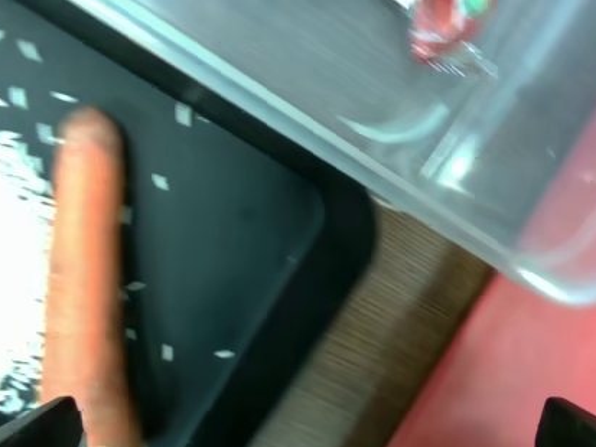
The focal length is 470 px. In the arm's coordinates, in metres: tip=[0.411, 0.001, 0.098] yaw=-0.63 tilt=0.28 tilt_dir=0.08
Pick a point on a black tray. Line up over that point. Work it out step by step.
Black tray: at (250, 241)
Spot straight below the gripper: (258, 268)
Gap right in the picture ≈ -0.004 m
Gap up in the picture ≈ 0.012 m
Picture right, in the arm's axes = (cos(yaw), sin(yaw)) = (cos(-0.63), sin(-0.63)) = (0.808, -0.589)
Picture up, in the arm's axes = (-sin(yaw), cos(yaw)) = (0.589, 0.808)
Move = gap right × picture right + gap up × picture up = -0.004 × (0.808, -0.589) + 0.012 × (0.589, 0.808) = (0.004, 0.012) m
Target = tip + move = (0.411, 0.001) + (0.004, 0.012) = (0.415, 0.013) m
Distance to move = √(0.004² + 0.012²) = 0.013 m
Lined up before moving (within 0.02 m)? 0.013 < 0.02, so yes
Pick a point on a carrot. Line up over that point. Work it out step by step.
Carrot: at (84, 349)
Spot straight below the gripper: (258, 268)
Gap right in the picture ≈ -0.064 m
Gap up in the picture ≈ -0.018 m
Picture right, in the arm's axes = (cos(yaw), sin(yaw)) = (cos(-0.63), sin(-0.63)) = (0.808, -0.589)
Picture up, in the arm's axes = (-sin(yaw), cos(yaw)) = (0.589, 0.808)
Move = gap right × picture right + gap up × picture up = -0.064 × (0.808, -0.589) + (-0.018) × (0.589, 0.808) = (-0.062, 0.023) m
Target = tip + move = (0.411, 0.001) + (-0.062, 0.023) = (0.349, 0.024) m
Distance to move = √((-0.062)² + 0.023²) = 0.066 m
Lined up before moving (within 0.02 m)? 0.066 ≥ 0.02, so no
